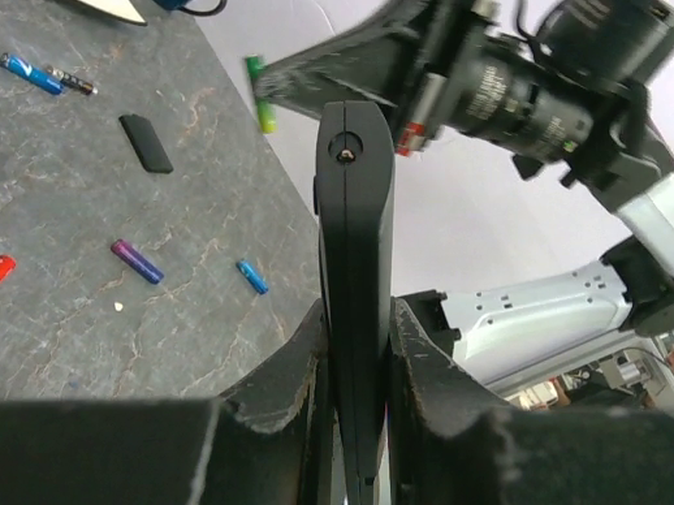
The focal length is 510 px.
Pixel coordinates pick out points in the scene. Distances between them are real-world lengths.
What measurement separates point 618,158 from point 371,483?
278 millimetres

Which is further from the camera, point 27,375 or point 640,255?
point 640,255

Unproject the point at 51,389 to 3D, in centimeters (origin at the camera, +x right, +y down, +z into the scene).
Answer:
(-15.6, 7.5, 28.9)

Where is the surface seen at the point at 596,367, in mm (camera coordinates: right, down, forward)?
(543, 241, 1032)

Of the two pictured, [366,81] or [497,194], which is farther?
[497,194]

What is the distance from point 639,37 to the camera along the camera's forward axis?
0.879ft

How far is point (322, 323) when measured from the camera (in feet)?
0.400

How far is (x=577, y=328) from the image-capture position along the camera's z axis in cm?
52.9

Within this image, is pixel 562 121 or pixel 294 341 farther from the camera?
pixel 562 121

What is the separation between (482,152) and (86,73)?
548 mm

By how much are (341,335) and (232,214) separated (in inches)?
19.40

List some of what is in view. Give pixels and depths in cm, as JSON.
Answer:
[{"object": "black remote control", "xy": [146, 143], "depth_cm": 48.1}]

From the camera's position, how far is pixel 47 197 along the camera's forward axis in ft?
1.157

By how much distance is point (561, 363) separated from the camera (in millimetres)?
822

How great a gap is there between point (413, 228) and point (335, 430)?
0.718 m

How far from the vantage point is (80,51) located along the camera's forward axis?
46.4 centimetres

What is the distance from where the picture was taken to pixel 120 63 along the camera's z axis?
51.5 centimetres

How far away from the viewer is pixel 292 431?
64 mm
